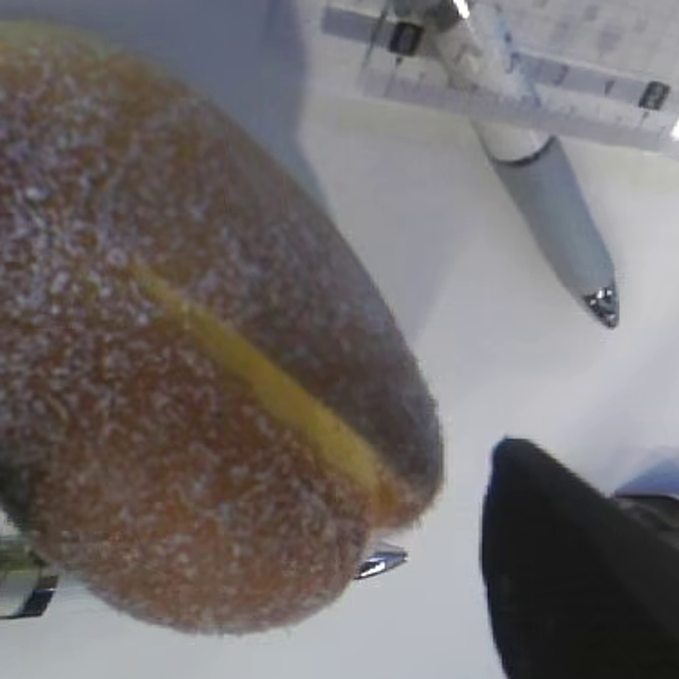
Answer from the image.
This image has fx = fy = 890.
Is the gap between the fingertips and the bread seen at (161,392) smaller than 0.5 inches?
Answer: No.
